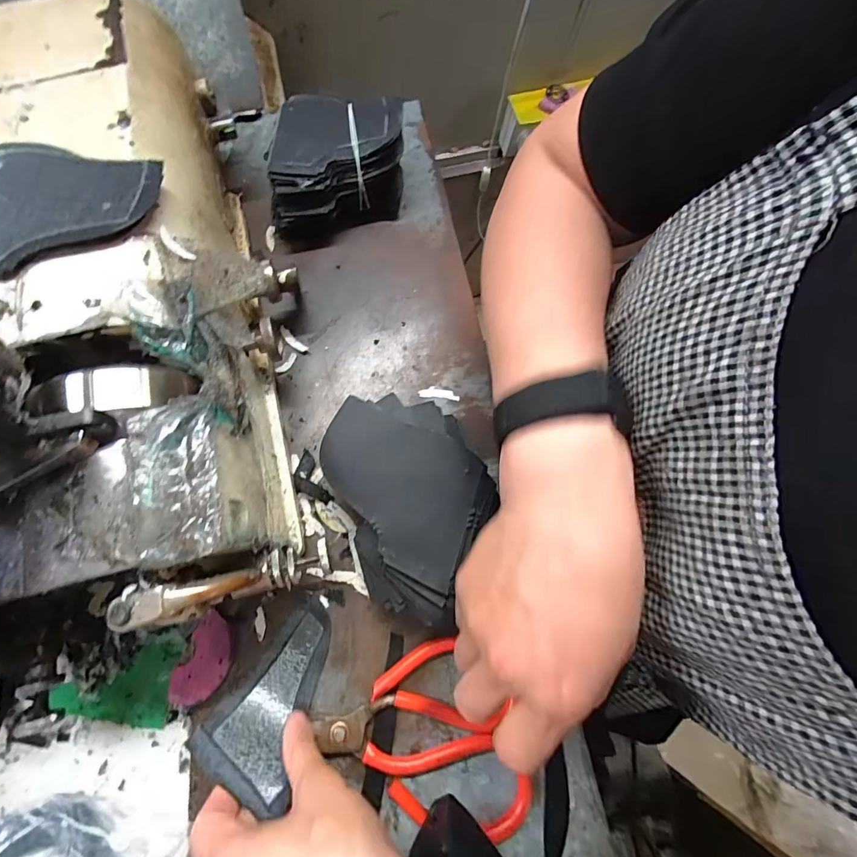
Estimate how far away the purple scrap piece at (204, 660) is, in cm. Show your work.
Endpoints: (223, 617), (176, 711)
Real span ≈ 7.2 cm
Span in the image = √((223 − 176)² + (711 − 617)²) = 105 px
Focal length ≈ 420 px
Distance from the camera = focal length × real span / span in the image = 420 × 7.2 / 105 = 28.8 cm
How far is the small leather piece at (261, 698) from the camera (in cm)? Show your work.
Endpoints: (310, 596), (254, 817)
Real span ≈ 14.7 cm
Span in the image = √((310 − 254)² + (817 − 596)²) = 228 px
Distance from the camera = focal length × real span / span in the image = 420 × 14.7 / 228 = 27.1 cm
